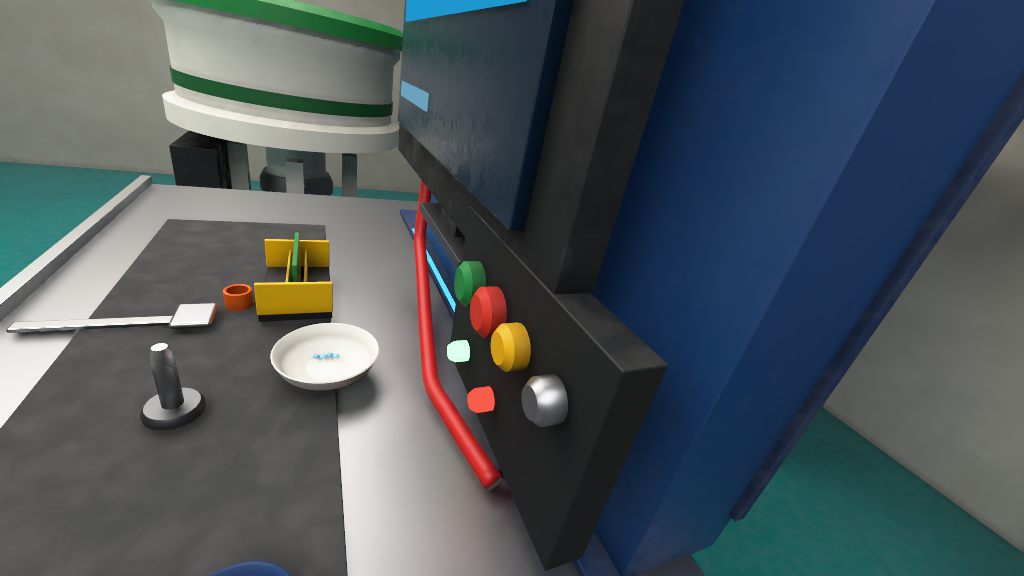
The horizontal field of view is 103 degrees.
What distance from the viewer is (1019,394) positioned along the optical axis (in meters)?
1.817

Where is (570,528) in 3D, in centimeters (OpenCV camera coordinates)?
(5.4, 22.1, 37.6)

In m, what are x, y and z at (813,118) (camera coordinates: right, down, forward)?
(0.200, -0.113, 0.272)

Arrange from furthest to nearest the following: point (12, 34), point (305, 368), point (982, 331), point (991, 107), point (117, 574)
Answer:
point (12, 34)
point (982, 331)
point (305, 368)
point (117, 574)
point (991, 107)

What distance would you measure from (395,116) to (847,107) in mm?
4799

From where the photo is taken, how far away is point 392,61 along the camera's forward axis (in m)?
2.080

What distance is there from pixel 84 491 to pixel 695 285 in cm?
67.2

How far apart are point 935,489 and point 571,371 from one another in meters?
2.875

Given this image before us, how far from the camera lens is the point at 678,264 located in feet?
1.237

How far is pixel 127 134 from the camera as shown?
3.696 metres

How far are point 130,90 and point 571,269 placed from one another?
494.9cm

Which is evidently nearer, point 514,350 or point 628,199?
point 514,350

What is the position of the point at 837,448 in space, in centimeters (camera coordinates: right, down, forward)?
(175.9, 86.7, 221.4)

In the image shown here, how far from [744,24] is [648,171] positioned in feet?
0.441

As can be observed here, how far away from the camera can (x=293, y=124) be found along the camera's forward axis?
5.931ft

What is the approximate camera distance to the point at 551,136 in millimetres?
374

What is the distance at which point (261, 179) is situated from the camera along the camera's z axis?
2247 mm

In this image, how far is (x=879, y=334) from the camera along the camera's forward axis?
7.440ft

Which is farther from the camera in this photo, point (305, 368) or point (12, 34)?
point (12, 34)

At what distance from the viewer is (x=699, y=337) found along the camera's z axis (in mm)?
358

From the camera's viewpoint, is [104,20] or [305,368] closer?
[305,368]

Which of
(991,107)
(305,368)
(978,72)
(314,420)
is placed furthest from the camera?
(305,368)

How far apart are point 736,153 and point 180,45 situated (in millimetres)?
2271
